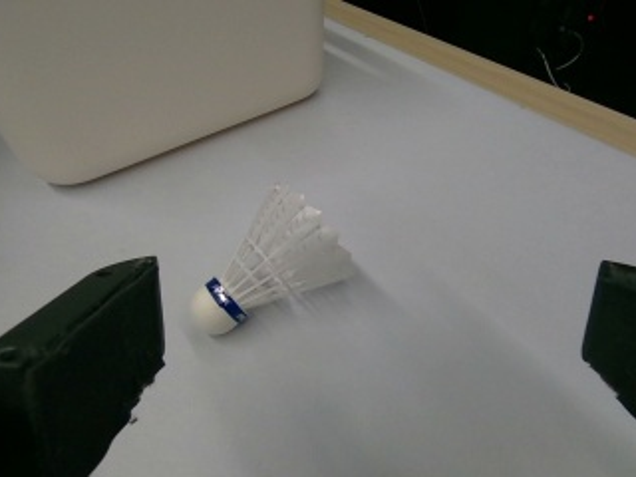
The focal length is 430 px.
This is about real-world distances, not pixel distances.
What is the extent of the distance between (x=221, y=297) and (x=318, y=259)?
0.159 ft

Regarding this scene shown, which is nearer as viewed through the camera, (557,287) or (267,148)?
(557,287)

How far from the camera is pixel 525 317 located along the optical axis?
0.699 feet

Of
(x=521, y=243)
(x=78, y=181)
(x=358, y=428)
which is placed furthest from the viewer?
(x=78, y=181)

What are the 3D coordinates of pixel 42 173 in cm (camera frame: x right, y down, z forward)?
(-18.1, -4.3, 28.7)

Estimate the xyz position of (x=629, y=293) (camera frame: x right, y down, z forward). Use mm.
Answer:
(53, 9, 72)

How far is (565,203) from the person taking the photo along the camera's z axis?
0.269 meters

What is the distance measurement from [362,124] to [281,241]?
18.0 centimetres

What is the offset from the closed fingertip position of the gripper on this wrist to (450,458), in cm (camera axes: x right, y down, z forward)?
(4.1, 8.0, 5.9)

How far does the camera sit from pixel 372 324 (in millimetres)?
215

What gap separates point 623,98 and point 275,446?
1.552 meters

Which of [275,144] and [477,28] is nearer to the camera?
[275,144]

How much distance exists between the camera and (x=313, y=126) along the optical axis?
34.4 centimetres

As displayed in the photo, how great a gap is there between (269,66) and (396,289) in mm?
200

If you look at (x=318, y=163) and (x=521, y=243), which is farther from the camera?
(x=318, y=163)

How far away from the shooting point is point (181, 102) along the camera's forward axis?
301mm

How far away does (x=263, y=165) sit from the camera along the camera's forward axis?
311 mm

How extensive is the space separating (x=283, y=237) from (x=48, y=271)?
0.150m

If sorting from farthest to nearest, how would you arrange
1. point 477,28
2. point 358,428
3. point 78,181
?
point 477,28, point 78,181, point 358,428

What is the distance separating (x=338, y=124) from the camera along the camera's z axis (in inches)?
13.59

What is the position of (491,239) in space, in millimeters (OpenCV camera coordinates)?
(103, 1, 251)

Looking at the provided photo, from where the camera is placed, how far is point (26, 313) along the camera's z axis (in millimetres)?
231

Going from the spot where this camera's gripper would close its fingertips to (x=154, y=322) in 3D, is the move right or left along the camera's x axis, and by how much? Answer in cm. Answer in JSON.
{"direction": "left", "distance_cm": 4.4}

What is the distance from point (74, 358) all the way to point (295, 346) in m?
0.151

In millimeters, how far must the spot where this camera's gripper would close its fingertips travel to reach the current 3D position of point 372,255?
136

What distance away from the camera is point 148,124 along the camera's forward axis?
29.6cm

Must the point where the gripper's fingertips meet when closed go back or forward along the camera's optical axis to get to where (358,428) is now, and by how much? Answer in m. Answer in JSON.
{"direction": "forward", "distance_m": 0.069}
